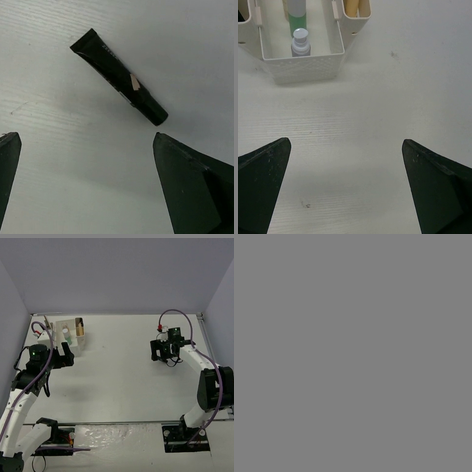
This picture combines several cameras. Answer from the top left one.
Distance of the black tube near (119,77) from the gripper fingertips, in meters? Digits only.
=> 0.072
